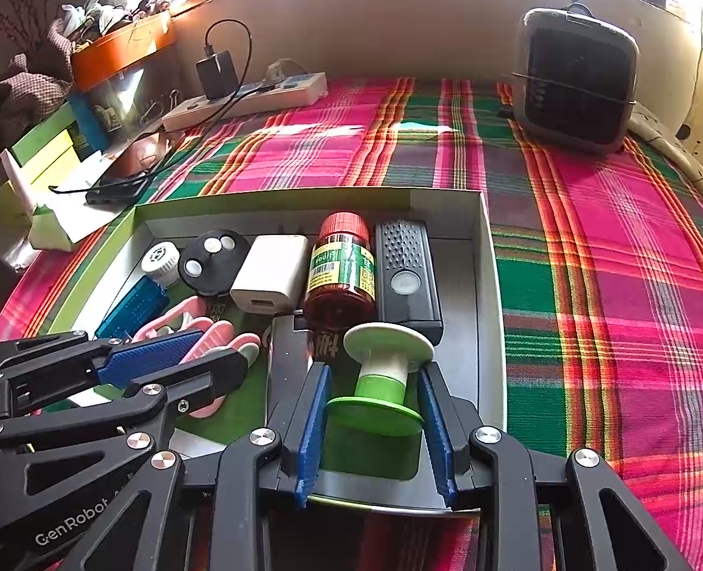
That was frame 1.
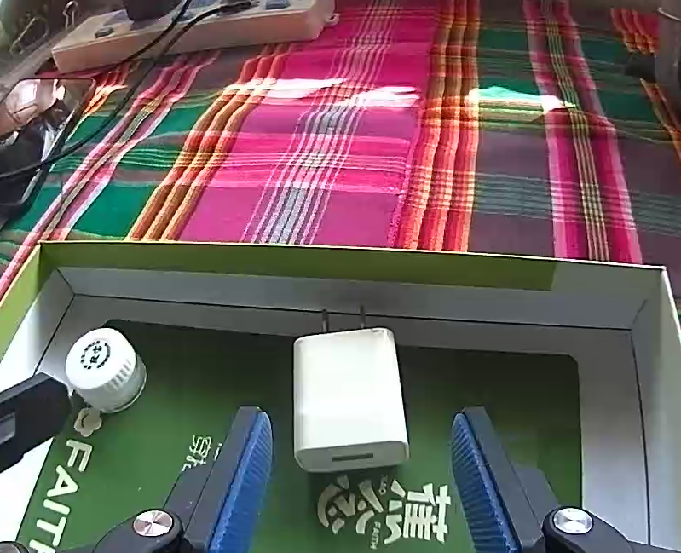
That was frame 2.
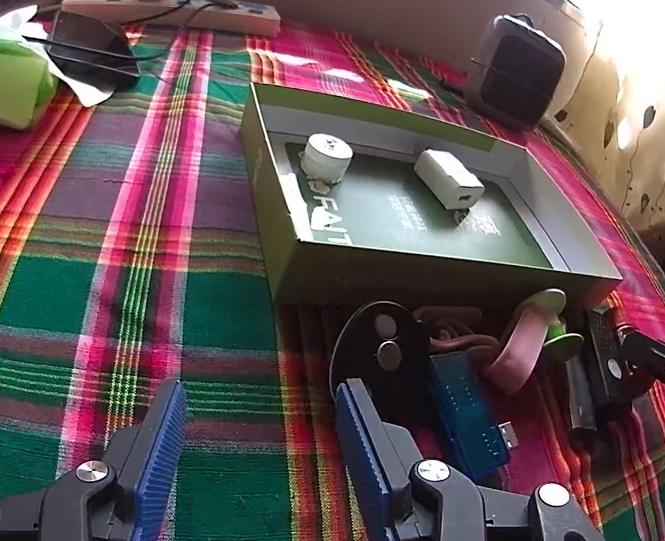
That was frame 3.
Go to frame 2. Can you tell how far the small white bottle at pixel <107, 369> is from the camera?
Around 6.6 inches.
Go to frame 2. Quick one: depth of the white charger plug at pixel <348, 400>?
Around 5.8 inches.
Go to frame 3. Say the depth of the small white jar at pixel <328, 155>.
That's 9.0 inches.
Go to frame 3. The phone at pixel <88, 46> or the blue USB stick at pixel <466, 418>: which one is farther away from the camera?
the phone
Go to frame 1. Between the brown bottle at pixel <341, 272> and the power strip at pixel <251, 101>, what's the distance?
Somewhere around 13.9 inches.
